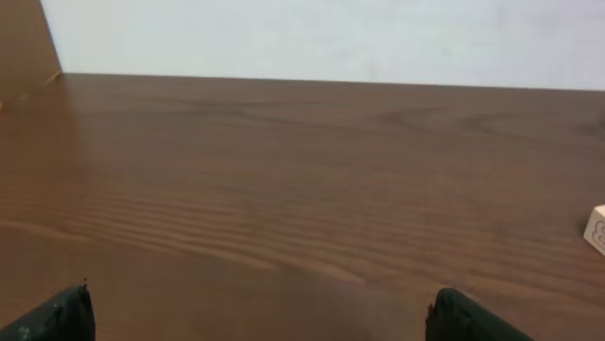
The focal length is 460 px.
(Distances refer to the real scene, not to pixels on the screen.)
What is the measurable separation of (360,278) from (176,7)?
18.45 inches

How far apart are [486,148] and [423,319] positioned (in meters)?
0.229

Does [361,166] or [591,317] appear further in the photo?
[361,166]

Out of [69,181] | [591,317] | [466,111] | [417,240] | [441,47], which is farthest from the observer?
[441,47]

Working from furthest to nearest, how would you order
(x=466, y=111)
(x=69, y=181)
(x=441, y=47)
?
(x=441, y=47), (x=466, y=111), (x=69, y=181)

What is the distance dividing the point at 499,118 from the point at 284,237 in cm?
29.4

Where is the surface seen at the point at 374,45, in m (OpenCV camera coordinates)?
(0.090, -0.160, 0.585)

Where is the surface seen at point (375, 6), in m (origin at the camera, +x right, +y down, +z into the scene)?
(0.088, -0.201, 0.559)

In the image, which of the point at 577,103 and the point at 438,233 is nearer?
the point at 438,233

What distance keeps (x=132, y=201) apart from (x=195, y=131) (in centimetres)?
13.6

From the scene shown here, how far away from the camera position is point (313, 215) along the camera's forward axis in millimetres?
387

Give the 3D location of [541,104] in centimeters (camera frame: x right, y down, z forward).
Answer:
(26.8, -7.5, 53.5)

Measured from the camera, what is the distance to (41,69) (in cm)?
66.9

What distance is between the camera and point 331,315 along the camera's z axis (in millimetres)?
303

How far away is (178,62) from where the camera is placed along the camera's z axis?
0.659 metres

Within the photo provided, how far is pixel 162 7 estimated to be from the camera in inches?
24.30

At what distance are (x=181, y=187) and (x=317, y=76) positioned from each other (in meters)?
0.280

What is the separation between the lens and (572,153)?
1.479 ft

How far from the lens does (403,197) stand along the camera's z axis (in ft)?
1.325

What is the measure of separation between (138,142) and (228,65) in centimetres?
20.0

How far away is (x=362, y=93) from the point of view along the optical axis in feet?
1.919

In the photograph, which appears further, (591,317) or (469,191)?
(469,191)

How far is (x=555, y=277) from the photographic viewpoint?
325 mm
